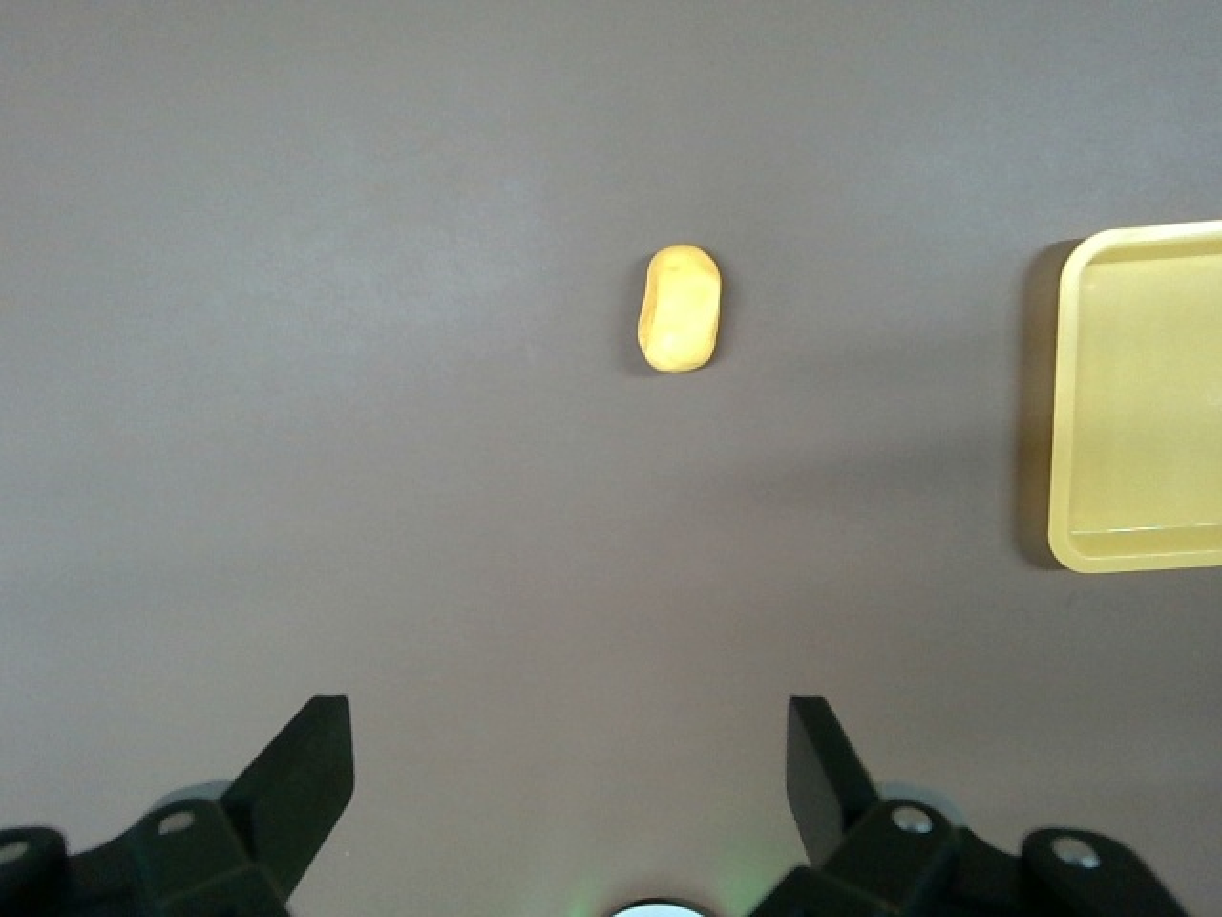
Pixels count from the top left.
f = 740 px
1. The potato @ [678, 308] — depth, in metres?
0.532 m
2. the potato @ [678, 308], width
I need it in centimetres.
5.9 cm
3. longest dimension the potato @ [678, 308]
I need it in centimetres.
9.3 cm
